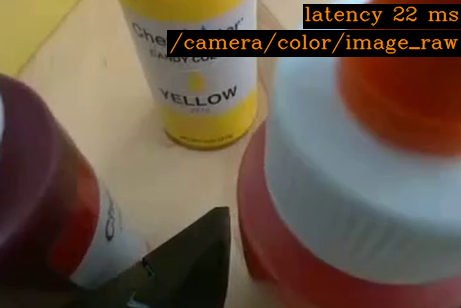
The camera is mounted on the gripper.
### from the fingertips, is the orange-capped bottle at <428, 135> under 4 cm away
no

